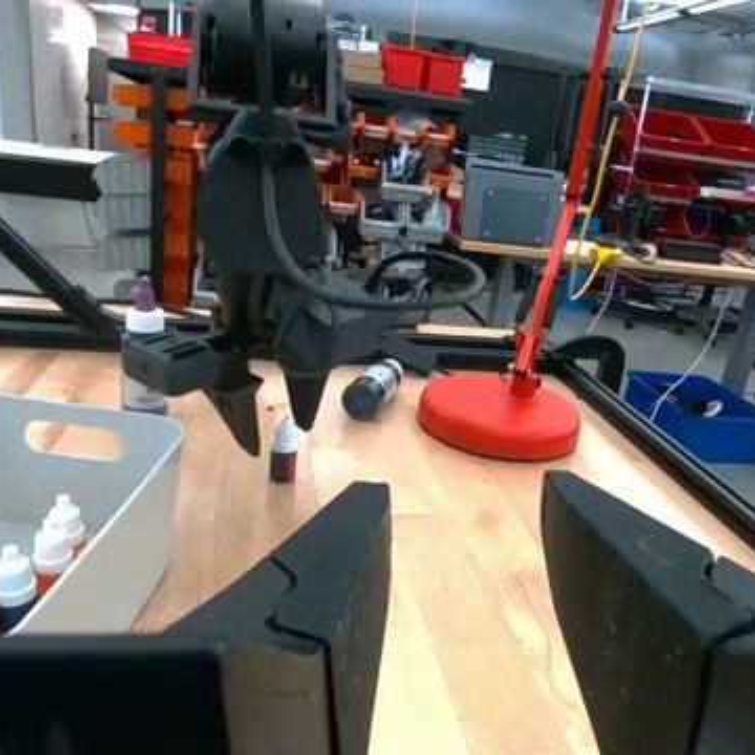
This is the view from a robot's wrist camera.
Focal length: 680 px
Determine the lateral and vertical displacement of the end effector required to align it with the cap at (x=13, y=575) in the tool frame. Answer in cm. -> left: 18.0 cm, then down: 12.5 cm
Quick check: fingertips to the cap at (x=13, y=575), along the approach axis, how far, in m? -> 0.148 m
